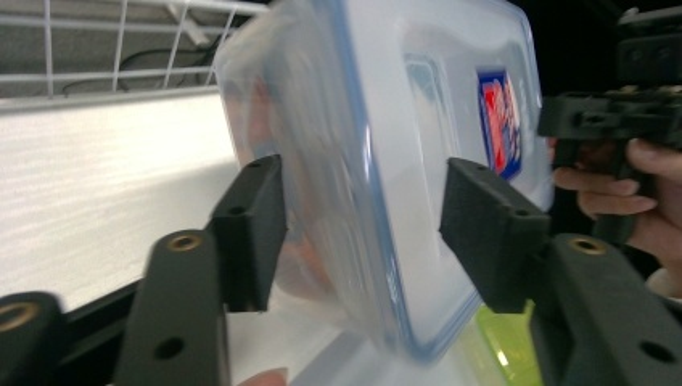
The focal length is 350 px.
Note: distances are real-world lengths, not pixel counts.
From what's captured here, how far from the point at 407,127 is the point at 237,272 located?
8.2cm

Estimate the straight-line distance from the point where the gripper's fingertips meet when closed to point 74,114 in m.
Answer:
0.132

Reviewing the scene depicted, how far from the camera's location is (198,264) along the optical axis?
67mm

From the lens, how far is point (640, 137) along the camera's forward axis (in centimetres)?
21.6

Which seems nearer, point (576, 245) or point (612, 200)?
point (576, 245)

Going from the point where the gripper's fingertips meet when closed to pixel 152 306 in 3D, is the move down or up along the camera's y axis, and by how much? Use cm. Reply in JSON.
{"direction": "down", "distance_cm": 2.4}

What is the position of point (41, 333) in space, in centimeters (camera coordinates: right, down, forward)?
(-4.6, 2.2, 5.4)

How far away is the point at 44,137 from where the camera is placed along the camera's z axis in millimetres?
142

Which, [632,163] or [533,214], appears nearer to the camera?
[533,214]

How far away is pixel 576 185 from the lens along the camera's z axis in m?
0.277

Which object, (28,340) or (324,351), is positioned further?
(324,351)

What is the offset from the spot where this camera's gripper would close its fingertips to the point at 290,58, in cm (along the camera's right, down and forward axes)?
(-2.1, -3.9, 0.6)

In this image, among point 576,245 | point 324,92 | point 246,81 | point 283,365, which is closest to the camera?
point 576,245

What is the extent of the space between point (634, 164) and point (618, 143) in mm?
17

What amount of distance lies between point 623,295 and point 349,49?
3.39 inches

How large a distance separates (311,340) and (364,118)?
31.1 cm

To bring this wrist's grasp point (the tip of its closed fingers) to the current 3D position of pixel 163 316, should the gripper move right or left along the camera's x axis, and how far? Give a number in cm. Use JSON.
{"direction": "left", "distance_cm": 3.4}

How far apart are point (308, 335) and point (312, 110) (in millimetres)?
304

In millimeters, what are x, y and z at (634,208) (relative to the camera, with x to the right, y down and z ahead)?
(214, 11, 253)

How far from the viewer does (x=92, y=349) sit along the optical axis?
5.9cm

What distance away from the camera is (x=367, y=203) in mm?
113

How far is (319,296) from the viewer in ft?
0.508

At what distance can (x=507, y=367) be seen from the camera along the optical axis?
41.7cm

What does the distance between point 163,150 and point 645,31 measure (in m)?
0.326

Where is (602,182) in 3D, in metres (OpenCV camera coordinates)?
(0.194, -0.008, 0.258)

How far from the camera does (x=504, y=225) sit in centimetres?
8.1

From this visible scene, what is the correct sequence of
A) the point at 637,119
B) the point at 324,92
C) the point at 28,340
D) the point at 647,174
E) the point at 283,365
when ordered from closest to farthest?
the point at 28,340
the point at 324,92
the point at 637,119
the point at 647,174
the point at 283,365
